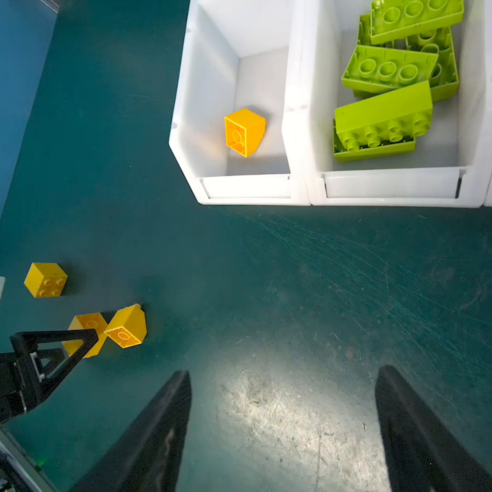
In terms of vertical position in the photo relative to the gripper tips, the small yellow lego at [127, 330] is further up.
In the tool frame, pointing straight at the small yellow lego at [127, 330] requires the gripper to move down.
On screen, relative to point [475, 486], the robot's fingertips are higher.
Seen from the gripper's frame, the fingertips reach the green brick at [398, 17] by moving 3.7 in to the right, 5.3 in up and 8.0 in forward.
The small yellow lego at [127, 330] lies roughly 10.8 in from the fingertips.
